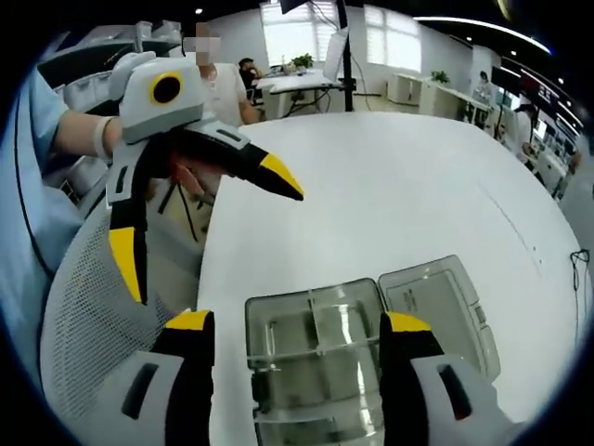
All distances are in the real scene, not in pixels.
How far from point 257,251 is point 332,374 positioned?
17.2 centimetres

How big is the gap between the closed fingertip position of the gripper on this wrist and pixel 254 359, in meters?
0.053

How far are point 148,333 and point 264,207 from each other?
24.6 centimetres

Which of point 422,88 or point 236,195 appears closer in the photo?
point 236,195

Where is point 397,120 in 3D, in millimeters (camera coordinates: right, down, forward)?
(349, -375, 550)

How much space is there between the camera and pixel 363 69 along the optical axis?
310.4 cm

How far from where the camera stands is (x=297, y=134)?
0.490m

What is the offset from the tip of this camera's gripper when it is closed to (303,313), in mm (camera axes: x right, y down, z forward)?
(2, 27, 62)

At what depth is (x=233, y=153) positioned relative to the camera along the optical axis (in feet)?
0.504

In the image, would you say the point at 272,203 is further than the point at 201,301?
Yes

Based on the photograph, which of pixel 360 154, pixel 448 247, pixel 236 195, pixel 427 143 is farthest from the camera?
pixel 427 143

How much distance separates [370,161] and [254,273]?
1.014 feet

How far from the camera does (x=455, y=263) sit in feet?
0.545

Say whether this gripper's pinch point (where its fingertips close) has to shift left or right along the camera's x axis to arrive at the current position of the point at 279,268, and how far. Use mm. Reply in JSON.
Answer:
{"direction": "left", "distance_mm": 26}

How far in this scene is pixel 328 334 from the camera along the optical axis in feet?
0.558

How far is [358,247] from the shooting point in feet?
0.770

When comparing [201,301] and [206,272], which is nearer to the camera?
[201,301]

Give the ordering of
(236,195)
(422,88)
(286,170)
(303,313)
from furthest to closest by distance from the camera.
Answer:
1. (422,88)
2. (236,195)
3. (303,313)
4. (286,170)

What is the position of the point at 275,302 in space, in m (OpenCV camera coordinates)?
(-0.020, 0.065, 0.160)

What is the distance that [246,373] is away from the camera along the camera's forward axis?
148 millimetres

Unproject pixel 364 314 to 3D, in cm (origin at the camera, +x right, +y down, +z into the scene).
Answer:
(6.7, 8.8, 17.7)

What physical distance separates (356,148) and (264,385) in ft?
1.488

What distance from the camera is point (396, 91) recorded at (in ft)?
9.930

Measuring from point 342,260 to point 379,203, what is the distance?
118 mm

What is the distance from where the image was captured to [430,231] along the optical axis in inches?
9.26

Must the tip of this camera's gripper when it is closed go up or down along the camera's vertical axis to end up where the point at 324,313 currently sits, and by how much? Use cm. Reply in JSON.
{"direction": "down", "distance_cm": 2.6}

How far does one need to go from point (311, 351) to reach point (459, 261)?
189mm
